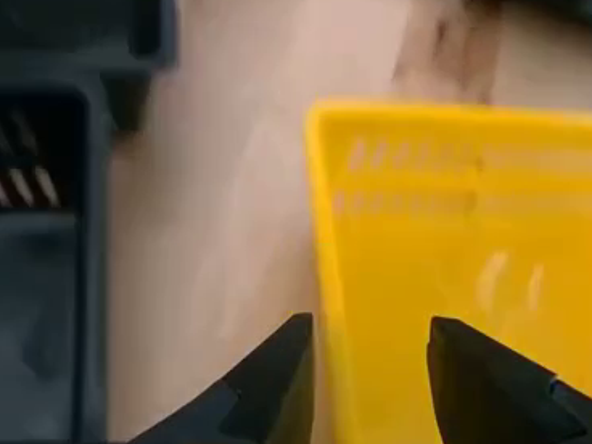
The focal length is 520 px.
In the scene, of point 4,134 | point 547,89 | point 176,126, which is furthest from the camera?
point 547,89

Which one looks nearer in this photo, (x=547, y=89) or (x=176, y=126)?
(x=176, y=126)

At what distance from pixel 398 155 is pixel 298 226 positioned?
1.87 inches

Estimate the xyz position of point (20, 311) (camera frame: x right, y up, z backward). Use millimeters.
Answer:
(-84, -28, -163)

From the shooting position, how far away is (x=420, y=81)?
0.746 feet

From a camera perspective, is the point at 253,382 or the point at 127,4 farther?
the point at 127,4

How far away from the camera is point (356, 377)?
0.174 metres

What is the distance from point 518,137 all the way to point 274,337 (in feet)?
0.363

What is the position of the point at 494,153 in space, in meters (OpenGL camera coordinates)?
(0.065, 0.022, -0.166)

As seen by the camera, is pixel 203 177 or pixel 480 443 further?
pixel 203 177

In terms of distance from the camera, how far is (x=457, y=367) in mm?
84

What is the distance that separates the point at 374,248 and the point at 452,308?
3.7 centimetres

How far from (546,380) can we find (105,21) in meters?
0.205

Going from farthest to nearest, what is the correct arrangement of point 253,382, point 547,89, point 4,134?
point 547,89 > point 4,134 > point 253,382

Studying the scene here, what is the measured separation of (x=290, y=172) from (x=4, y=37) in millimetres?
117

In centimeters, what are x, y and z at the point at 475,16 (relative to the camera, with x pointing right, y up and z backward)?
(8.6, 9.8, -24.8)

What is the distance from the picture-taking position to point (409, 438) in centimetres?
16.8

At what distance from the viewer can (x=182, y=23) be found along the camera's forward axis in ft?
0.718

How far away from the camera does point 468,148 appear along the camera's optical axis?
0.163 meters

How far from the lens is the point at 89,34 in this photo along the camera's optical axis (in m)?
0.208

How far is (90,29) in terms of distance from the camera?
0.209m

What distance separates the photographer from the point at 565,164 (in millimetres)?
174

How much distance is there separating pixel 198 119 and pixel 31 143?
65 millimetres
